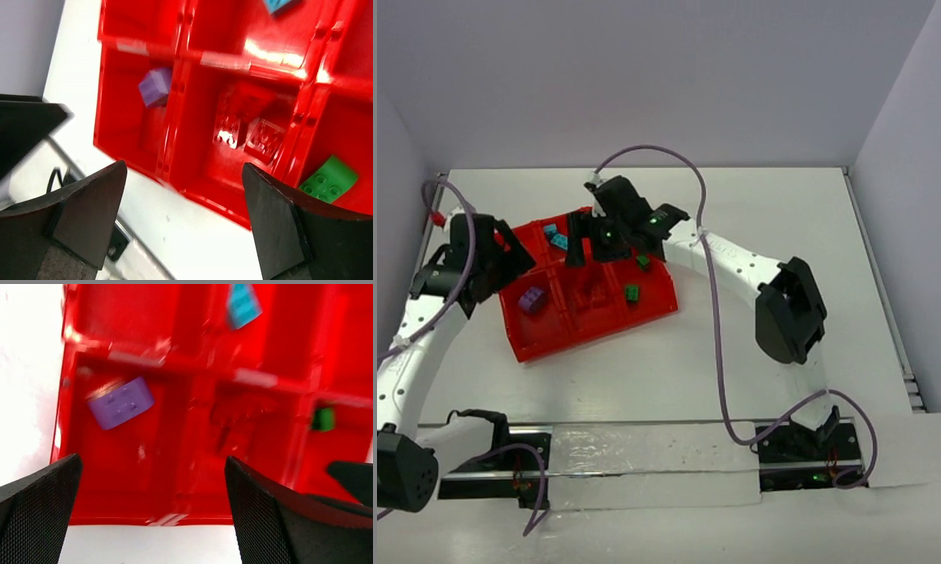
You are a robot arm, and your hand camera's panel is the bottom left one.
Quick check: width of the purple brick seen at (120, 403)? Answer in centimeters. 3.3 cm
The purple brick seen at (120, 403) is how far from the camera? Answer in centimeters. 26.7 cm
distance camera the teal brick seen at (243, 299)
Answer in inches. 11.7 in
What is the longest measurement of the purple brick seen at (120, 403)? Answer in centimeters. 6.0 cm
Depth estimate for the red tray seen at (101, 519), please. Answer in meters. 0.276 m
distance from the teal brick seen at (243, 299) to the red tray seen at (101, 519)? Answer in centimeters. 27.5 cm
